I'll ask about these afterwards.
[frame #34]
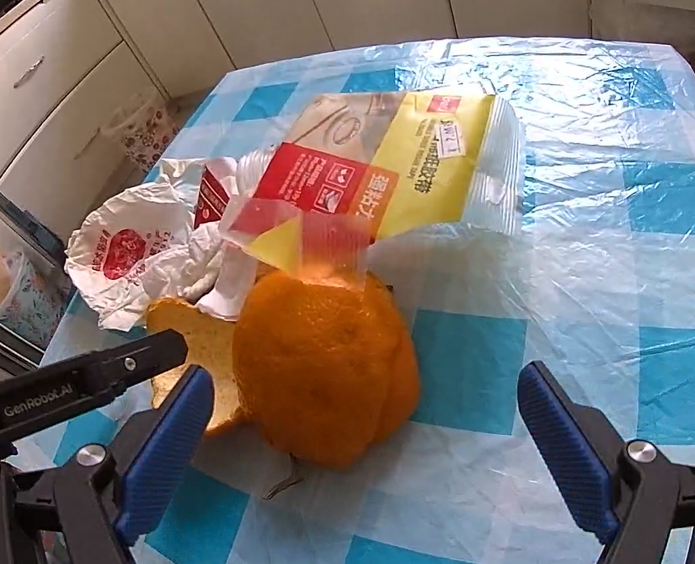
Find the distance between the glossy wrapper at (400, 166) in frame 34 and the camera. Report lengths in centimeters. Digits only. 16.7
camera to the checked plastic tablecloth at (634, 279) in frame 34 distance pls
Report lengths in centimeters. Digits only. 16.5
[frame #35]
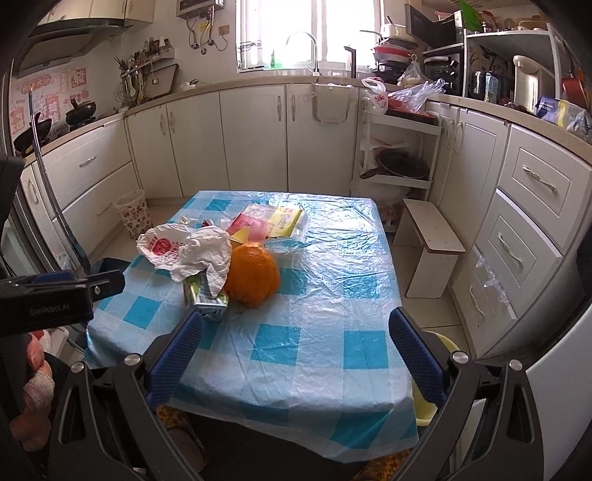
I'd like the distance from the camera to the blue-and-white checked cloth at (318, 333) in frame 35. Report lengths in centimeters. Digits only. 29.8
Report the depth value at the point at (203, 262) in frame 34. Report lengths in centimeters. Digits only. 24.4
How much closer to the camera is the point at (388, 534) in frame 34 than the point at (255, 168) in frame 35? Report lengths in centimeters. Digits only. 109.0
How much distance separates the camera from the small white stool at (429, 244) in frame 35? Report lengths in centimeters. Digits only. 70.1
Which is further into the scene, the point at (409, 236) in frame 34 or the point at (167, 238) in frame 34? point at (167, 238) in frame 34
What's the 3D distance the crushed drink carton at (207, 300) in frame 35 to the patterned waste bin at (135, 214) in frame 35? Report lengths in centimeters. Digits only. 117.7
